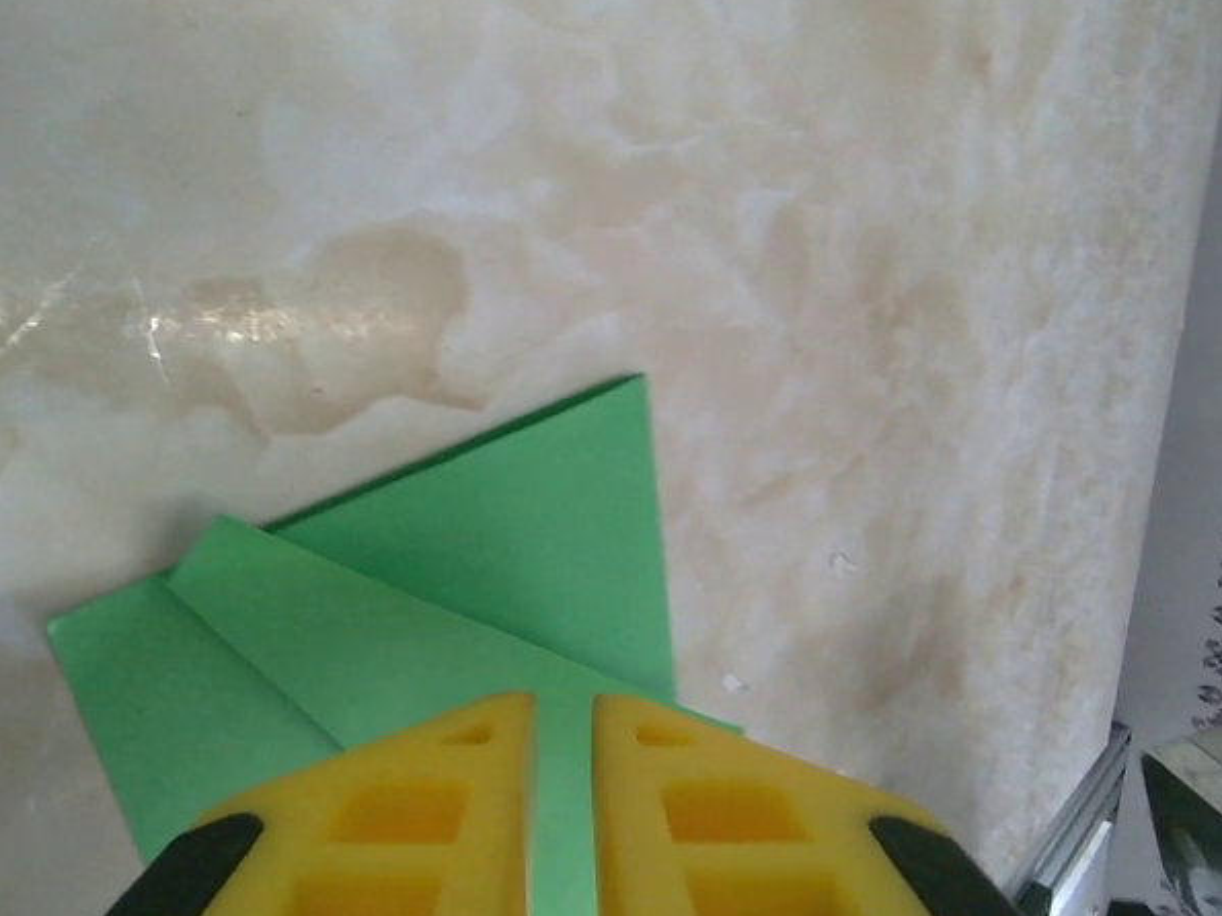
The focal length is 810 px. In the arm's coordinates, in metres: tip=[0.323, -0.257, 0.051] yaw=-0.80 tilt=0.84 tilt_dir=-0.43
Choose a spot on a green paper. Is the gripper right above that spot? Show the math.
Green paper: at (364, 656)
Going straight down, the gripper lands at: (391, 642)
Gap right in the image ≈ -0.005 m
Gap up in the image ≈ -0.001 m
Image right, in the arm's axes = (cos(yaw), sin(yaw)) = (cos(-0.80), sin(-0.80)) = (0.697, -0.717)
Image up, in the arm's axes = (-sin(yaw), cos(yaw)) = (0.717, 0.697)
Move = gap right * image right + gap up * image up = -0.005 * (0.697, -0.717) + (-0.001) * (0.717, 0.697) = (-0.004, 0.003) m
Target = tip + move = (0.323, -0.257) + (-0.004, 0.003) = (0.319, -0.254) m
Length of the move = sqrt((-0.004)^2 + 0.003^2) = 0.005 m
Lined up (within 0.02 m)? 0.005 < 0.02, so yes
